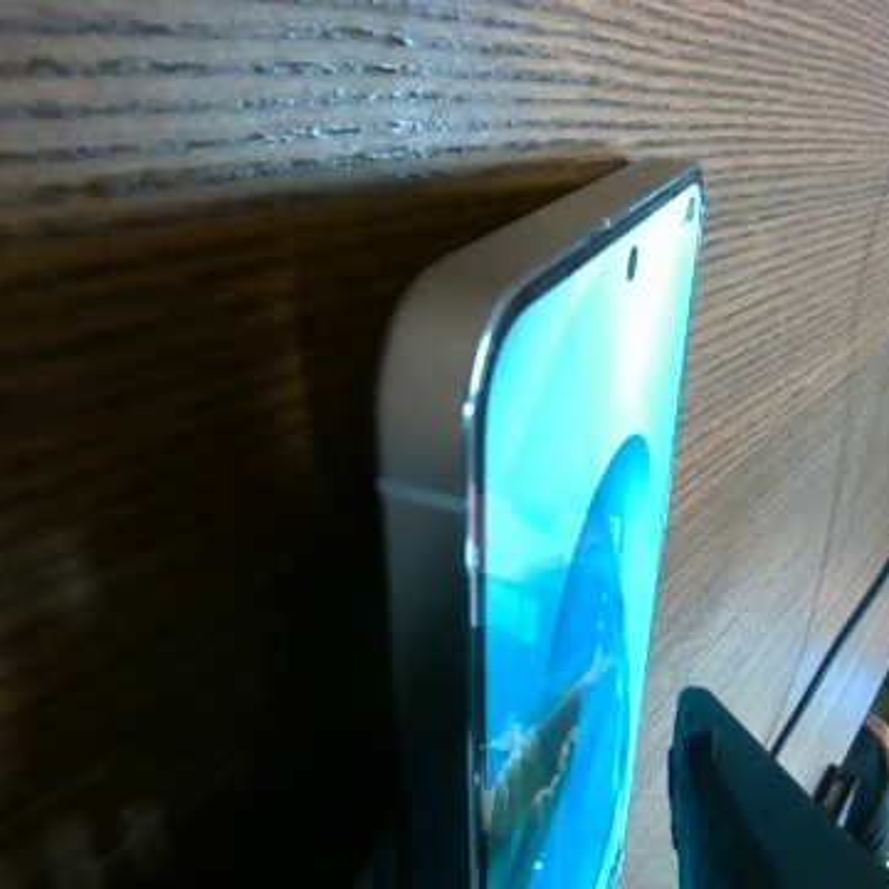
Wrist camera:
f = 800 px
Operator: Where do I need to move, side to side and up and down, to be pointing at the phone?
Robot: left 0.0 cm, then up 5.3 cm
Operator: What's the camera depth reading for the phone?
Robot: approx. 6.0 cm
